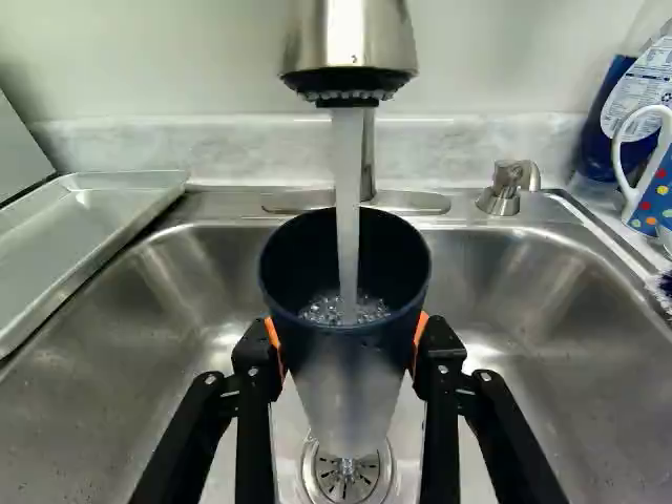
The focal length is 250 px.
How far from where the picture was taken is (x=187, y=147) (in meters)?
0.389

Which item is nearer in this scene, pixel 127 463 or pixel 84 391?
pixel 84 391

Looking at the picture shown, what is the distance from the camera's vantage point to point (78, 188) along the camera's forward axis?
0.399 meters

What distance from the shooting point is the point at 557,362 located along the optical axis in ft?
0.984

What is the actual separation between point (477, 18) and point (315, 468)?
58.5 cm

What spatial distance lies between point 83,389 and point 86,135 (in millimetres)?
387

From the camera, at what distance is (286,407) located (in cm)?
35.1

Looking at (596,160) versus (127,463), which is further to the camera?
(596,160)

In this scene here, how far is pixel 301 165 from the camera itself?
398 millimetres

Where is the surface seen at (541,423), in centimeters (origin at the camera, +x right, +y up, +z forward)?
(24.2, -20.1, 30.5)

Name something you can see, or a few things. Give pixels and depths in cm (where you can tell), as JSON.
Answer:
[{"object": "cup", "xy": [352, 361]}, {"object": "sink", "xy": [546, 305], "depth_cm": 31.1}, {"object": "tray", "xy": [88, 215], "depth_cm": 35.4}]

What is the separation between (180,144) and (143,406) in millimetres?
368

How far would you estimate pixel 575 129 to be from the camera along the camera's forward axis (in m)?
0.347

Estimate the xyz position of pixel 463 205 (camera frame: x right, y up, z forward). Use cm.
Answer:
(16.2, 7.7, 34.6)

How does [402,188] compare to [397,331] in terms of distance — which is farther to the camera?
[402,188]

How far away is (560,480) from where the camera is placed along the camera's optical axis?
0.266 metres

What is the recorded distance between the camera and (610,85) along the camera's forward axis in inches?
11.28

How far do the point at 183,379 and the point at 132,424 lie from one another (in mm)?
74
